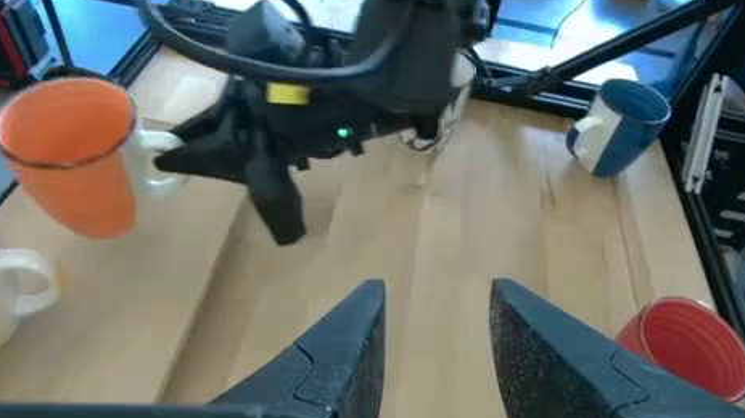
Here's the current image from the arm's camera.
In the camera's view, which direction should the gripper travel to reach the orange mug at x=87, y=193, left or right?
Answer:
Left
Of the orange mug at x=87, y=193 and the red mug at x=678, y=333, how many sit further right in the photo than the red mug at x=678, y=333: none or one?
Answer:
None
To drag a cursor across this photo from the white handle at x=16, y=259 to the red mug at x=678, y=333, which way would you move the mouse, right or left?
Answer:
Right
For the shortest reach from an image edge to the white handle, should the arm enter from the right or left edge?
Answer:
Left
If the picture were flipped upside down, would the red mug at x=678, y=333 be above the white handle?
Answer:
Yes
